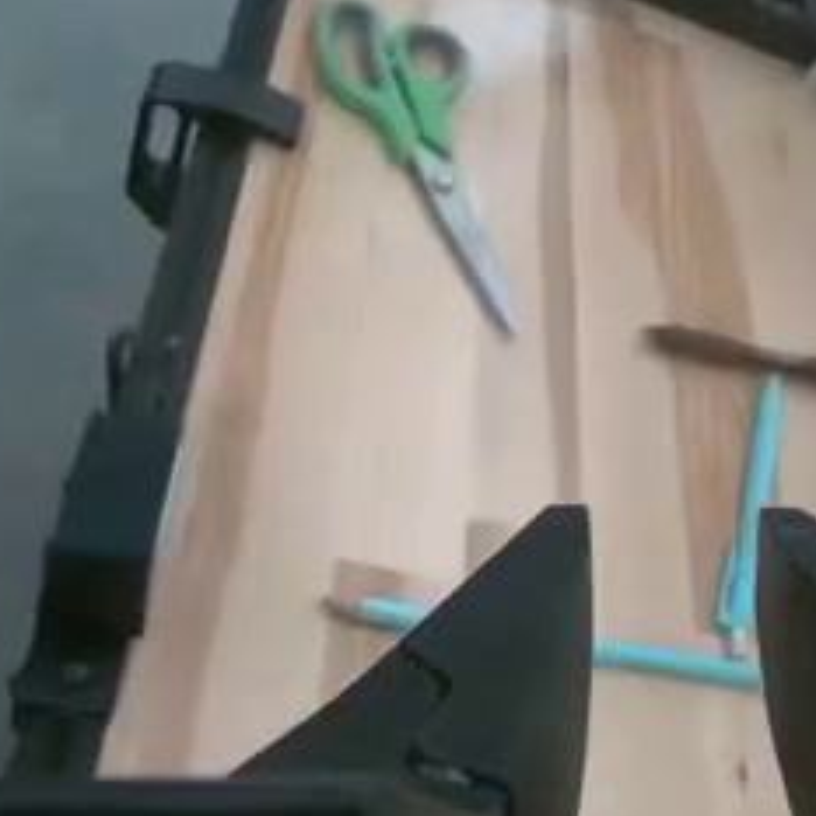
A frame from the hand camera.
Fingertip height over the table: 0.237 m
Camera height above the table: 0.319 m
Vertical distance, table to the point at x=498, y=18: 0.000 m
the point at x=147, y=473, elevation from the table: 0.053 m
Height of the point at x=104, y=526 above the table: 0.053 m
